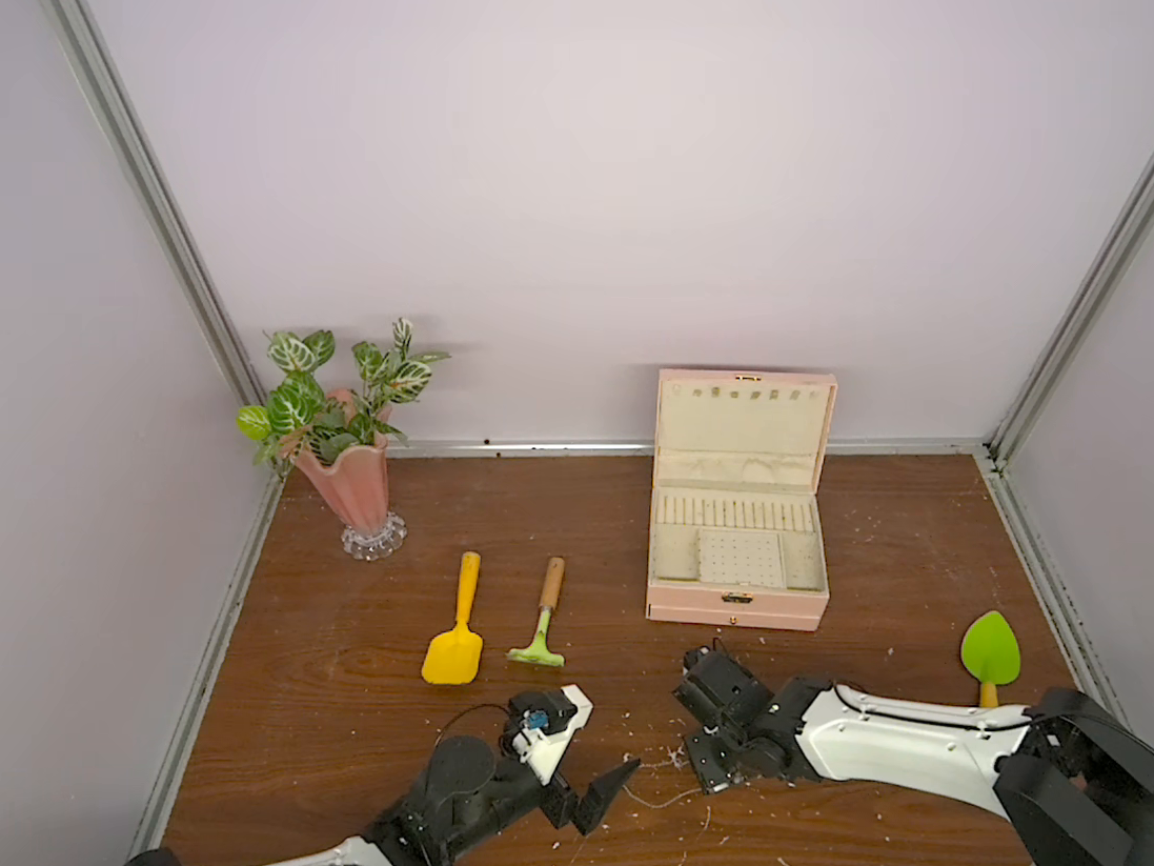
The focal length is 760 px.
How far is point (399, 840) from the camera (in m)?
0.667
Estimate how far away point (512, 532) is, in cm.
113.8
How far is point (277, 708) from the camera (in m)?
0.962
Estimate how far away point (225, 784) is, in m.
0.901
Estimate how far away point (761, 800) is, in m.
0.877
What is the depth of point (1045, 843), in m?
0.462
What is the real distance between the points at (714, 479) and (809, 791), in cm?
43.0
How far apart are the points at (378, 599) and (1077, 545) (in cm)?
104.5
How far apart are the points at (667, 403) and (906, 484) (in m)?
0.440
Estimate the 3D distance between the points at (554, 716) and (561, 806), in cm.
10.5
